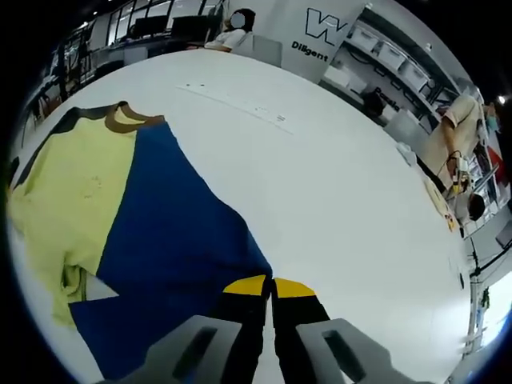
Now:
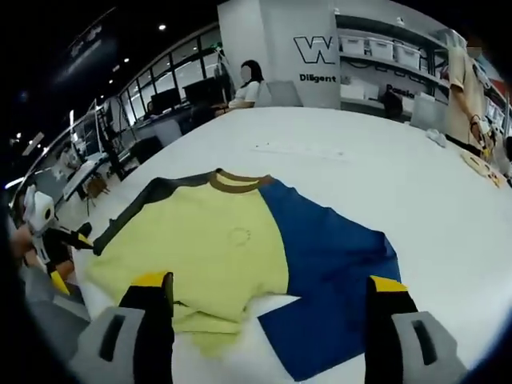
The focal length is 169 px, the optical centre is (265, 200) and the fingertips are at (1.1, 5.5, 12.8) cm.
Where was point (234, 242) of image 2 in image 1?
[83, 193]
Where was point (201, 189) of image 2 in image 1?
[95, 123]
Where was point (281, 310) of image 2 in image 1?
[95, 302]
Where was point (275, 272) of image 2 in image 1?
[94, 240]
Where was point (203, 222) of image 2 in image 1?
[74, 165]
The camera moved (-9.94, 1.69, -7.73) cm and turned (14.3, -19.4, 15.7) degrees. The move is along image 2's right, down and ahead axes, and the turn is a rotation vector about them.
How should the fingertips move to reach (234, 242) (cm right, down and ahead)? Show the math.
Same point in image 1: (83, 193)
Lens distortion: too large to triangulate
Depth: about 22.6 cm
Right of the camera: about -4.4 cm
Down from the camera: about 5.9 cm
From the fingertips = (right, down, depth) - fingertips = (-4.4, 5.9, 22.6) - (1.1, 5.5, 12.8) = (-5.5, 0.4, 9.8) cm
If I closed now, would that point be between the fingertips? no
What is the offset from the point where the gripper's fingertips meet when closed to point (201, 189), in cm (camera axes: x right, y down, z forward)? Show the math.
Same point in image 1: (95, 123)
Lens distortion: too large to triangulate
Depth: about 33.0 cm
Right of the camera: about -13.3 cm
Down from the camera: about -2.3 cm
From the fingertips = (right, down, depth) - fingertips = (-13.3, -2.3, 33.0) - (1.1, 5.5, 12.8) = (-14.4, -7.8, 20.2) cm
If I closed now, would that point be between the fingertips? no
